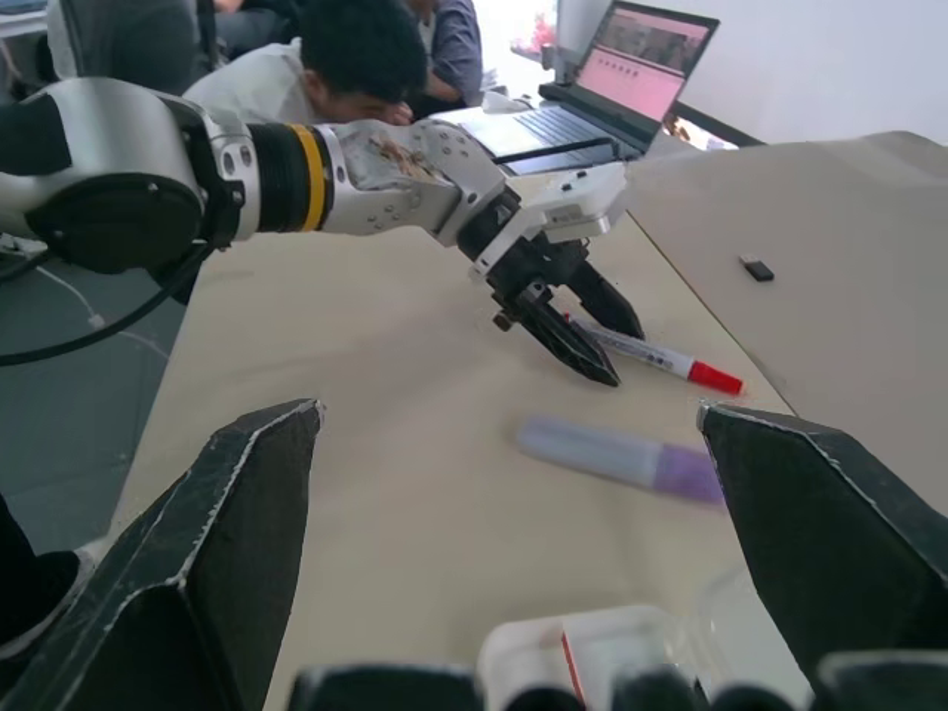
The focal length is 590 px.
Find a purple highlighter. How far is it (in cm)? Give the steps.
Position in the image: (624, 458)
Edges: (616, 480), (628, 434)
Apparent span = √((628 − 616)² + (480 − 434)²) = 48 px
Actual span ≈ 2.6 cm
Depth = focal length × actual span / apparent span = 590 × 2.6 / 48 = 32.0 cm
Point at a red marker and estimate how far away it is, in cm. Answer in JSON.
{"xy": [689, 369], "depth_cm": 36.8}
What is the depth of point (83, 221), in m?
0.237
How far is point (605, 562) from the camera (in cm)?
27.7
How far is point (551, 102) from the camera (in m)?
1.256
